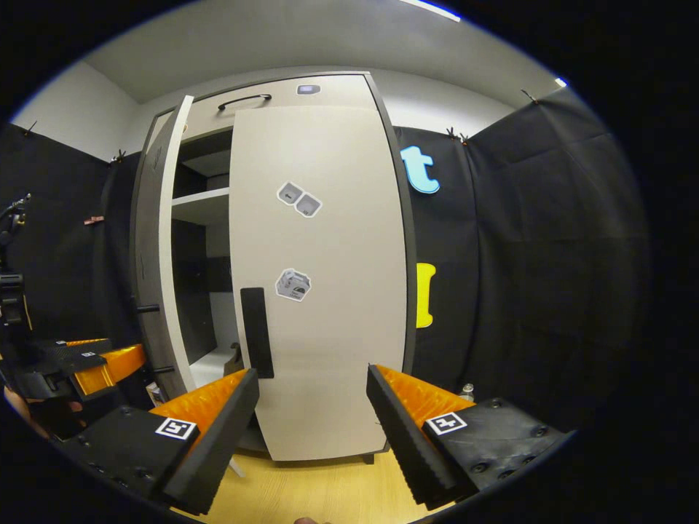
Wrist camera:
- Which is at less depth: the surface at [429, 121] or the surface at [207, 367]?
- For the surface at [429, 121] versus the surface at [207, 367], closer to the camera is the surface at [207, 367].
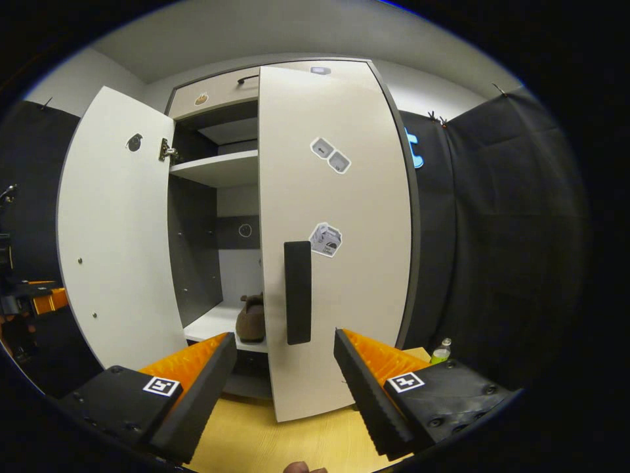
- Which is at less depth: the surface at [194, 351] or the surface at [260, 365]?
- For the surface at [194, 351] versus the surface at [260, 365], closer to the camera is the surface at [194, 351].
